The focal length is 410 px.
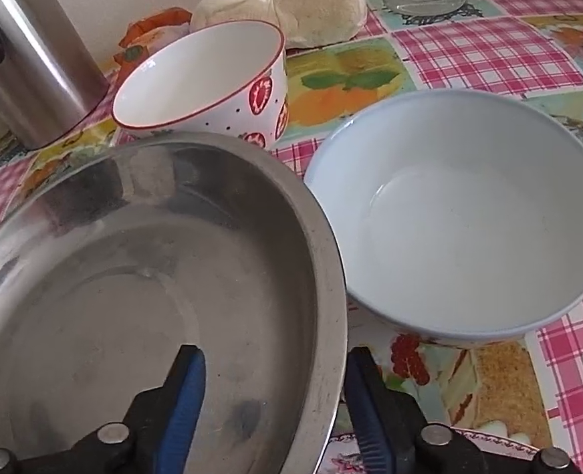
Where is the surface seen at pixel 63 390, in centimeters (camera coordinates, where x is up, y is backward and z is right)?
(-6.9, -15.6, -10.2)

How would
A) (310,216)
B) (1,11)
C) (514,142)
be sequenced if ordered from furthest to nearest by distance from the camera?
1. (1,11)
2. (514,142)
3. (310,216)

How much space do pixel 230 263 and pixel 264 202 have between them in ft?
0.103

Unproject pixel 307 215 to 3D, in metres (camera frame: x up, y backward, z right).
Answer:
(0.007, -0.133, 0.005)

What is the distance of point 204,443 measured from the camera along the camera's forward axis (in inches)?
5.03

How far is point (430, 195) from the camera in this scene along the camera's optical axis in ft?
0.553

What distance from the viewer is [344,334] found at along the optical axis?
102mm

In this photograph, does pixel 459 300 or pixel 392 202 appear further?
pixel 392 202

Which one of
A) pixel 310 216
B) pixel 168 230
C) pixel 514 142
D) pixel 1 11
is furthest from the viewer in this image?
pixel 1 11

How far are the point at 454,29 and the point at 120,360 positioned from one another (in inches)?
13.52

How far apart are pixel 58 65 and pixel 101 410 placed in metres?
0.358

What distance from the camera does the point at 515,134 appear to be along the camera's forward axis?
15.3 cm

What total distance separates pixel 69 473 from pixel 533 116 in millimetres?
192

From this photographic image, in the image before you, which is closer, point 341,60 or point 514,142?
point 514,142

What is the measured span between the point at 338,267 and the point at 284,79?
0.484ft

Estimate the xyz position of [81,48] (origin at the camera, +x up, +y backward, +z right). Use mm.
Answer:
(210, -375, -228)

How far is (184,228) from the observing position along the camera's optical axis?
192 millimetres

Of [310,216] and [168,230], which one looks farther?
[168,230]

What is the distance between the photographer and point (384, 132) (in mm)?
171

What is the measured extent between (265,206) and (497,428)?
124mm

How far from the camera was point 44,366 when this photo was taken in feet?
0.550

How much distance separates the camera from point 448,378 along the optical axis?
0.147 m

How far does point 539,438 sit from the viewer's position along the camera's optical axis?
0.120 m
